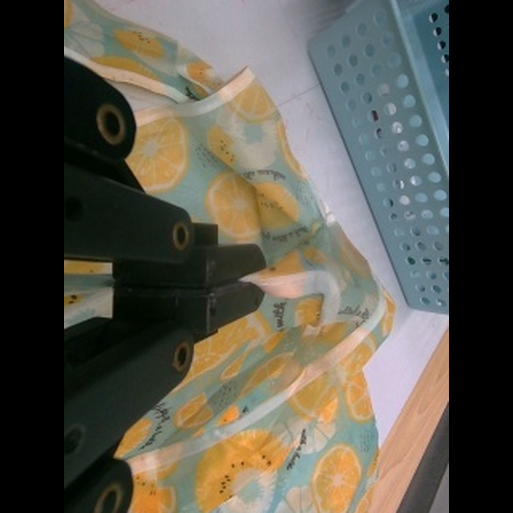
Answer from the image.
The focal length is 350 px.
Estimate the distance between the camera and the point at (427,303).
about 33.4 cm
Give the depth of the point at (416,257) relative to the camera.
about 31.4 cm
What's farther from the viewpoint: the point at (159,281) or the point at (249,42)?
the point at (249,42)
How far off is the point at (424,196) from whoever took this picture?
about 27.8 cm
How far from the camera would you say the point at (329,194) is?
about 29.5 cm
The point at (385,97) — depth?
about 25.7 cm
